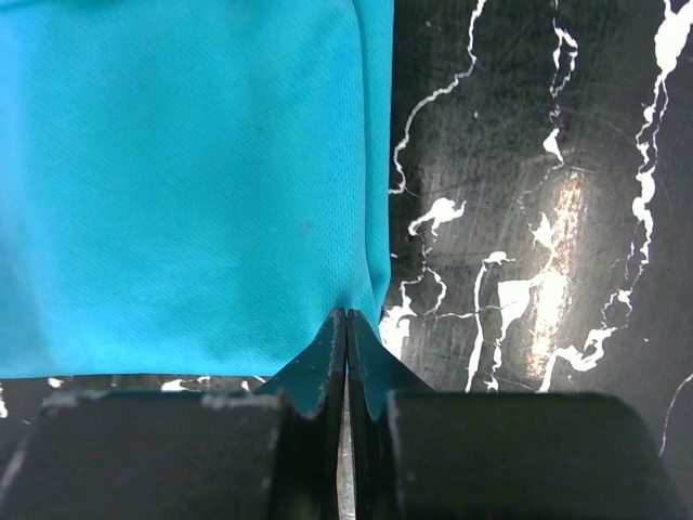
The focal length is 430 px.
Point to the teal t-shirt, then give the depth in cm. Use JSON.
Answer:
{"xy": [183, 184], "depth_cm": 14.9}

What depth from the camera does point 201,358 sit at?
6.47 inches

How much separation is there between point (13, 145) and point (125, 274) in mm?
57

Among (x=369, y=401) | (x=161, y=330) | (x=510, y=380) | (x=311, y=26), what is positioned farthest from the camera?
(x=510, y=380)

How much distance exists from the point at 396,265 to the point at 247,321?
0.206 feet

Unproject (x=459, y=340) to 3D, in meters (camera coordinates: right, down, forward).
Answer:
(0.047, 0.033, 0.183)

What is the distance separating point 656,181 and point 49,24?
0.220 meters

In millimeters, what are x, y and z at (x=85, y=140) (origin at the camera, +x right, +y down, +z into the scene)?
(-92, -43, 144)

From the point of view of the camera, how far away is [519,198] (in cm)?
16.3

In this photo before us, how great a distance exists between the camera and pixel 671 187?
0.160 m

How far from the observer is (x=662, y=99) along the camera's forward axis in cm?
15.1

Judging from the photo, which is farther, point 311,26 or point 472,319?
point 472,319

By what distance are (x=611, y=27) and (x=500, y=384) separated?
144 millimetres

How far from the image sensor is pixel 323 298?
154 mm

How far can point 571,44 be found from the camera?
146 mm

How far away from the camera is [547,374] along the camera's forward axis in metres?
0.186

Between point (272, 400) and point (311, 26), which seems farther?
point (311, 26)

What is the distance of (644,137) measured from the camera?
0.509 feet
